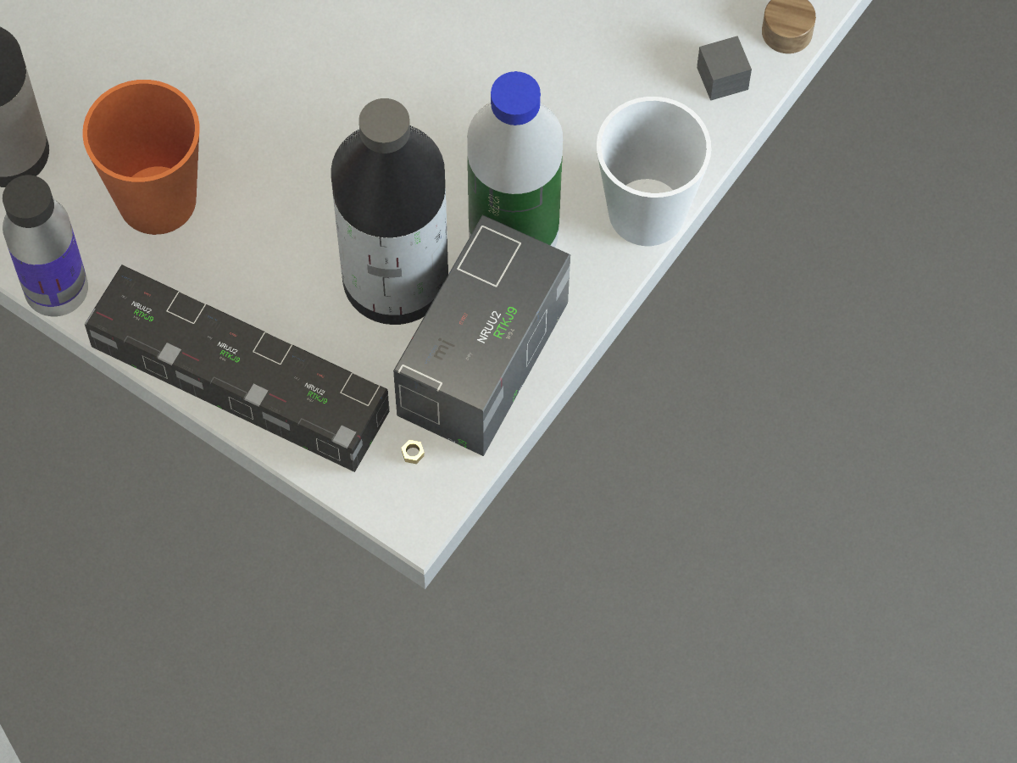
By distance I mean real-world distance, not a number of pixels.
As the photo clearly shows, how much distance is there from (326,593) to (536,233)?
2.692ft

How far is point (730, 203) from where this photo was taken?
273.0 cm

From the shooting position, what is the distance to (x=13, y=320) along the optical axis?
8.780 ft

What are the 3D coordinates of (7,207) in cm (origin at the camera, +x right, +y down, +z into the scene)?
(-30.7, -10.7, 173.6)

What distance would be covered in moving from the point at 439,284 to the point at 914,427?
0.918 metres

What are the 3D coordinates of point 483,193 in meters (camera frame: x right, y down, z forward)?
(-0.016, -0.118, 1.777)

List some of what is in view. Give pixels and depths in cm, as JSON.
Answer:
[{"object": "bottle", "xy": [515, 160], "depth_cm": 173.6}, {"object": "block", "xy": [724, 68], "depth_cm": 189.4}]

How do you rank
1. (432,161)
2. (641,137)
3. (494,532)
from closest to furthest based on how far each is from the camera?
(432,161) < (641,137) < (494,532)

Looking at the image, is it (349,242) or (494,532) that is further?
(494,532)

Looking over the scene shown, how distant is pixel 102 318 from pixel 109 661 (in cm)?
79.5

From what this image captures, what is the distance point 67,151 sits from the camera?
1.897m

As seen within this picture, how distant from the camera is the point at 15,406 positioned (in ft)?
8.662

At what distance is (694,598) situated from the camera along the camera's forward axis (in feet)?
8.419

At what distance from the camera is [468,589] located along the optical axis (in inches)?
101.12

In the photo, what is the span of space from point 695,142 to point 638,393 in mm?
843

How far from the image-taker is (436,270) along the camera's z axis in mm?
1804

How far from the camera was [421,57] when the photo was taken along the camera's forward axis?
192.8 centimetres

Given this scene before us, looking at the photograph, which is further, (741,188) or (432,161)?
(741,188)
